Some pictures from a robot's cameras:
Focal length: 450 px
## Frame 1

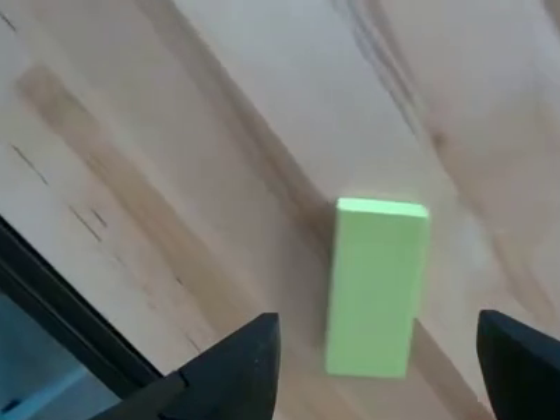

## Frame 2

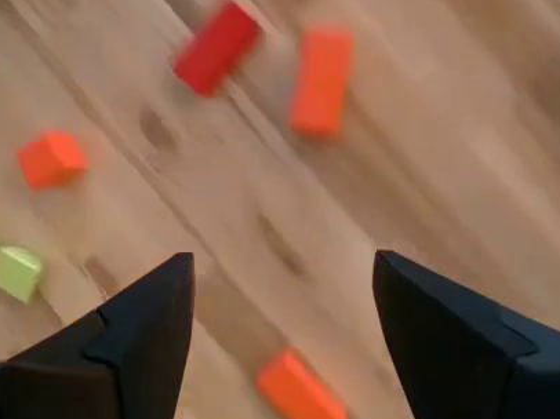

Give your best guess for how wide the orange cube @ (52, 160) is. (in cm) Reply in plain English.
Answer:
The orange cube @ (52, 160) measures 4.3 centimeters across.
